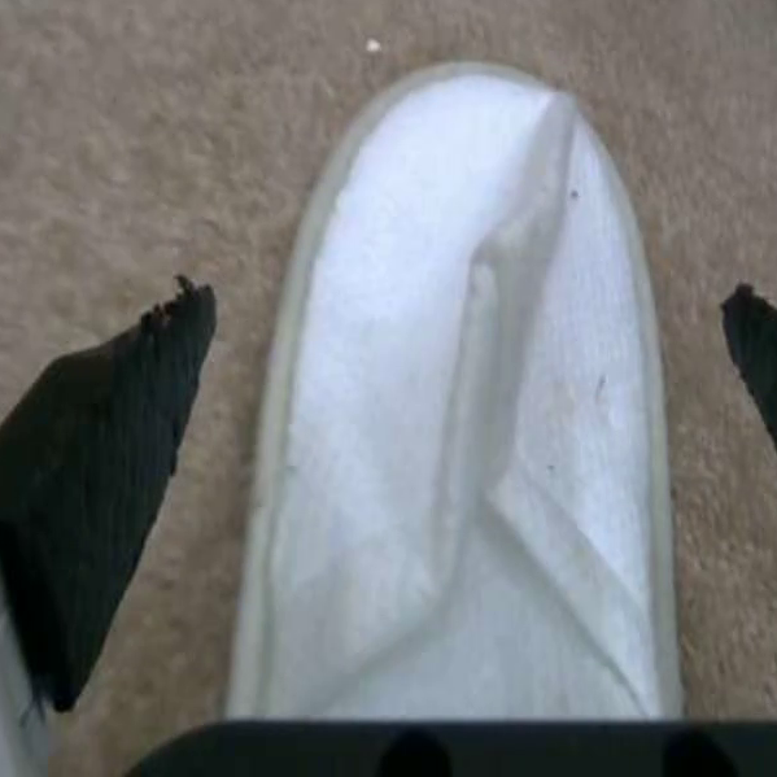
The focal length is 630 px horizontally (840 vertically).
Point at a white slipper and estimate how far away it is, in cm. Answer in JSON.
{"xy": [458, 558], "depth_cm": 14.0}
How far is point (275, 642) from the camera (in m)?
0.130
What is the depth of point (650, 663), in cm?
14.1
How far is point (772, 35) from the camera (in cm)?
36.8
